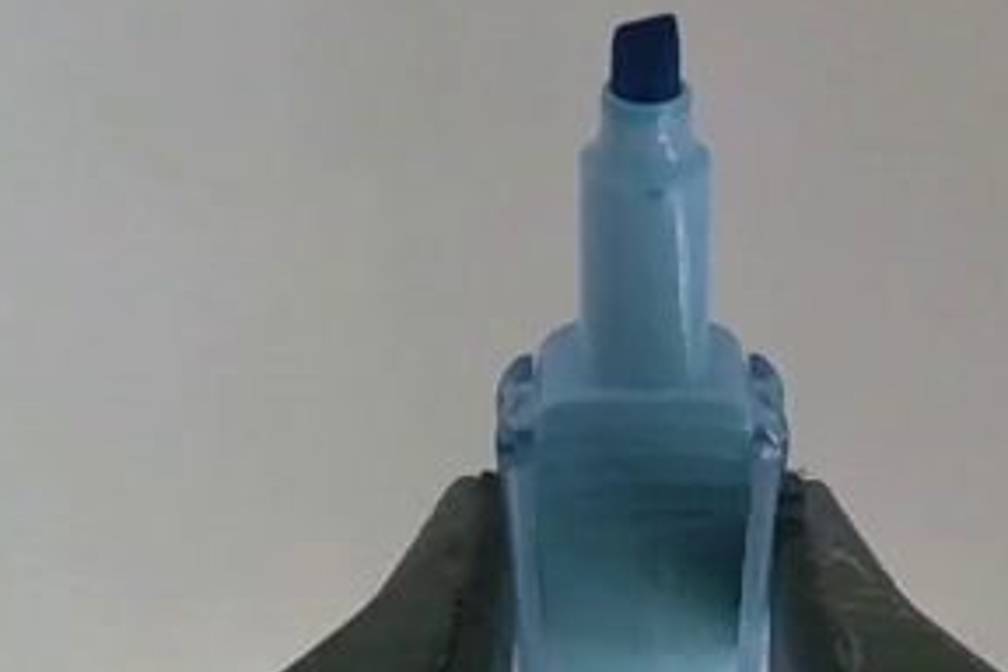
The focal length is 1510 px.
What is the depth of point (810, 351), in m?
0.303
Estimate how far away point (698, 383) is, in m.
0.131
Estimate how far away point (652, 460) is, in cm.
13.4
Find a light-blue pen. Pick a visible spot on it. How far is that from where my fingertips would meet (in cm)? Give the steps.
Where the fingertips would meet: pixel (649, 502), depth ≈ 14.9 cm
Light-blue pen: pixel (642, 439), depth ≈ 13.3 cm
Forward = object depth - fingertip depth = 13.3 - 14.9 = -1.6 cm
Right of the fingertips ≈ -0.1 cm
Down from the fingertips ≈ -0.8 cm
Distance = √(forward² + right² + down²) = √((-1.6)² + (-0.1)² + (-0.8)²) = 1.8 cm
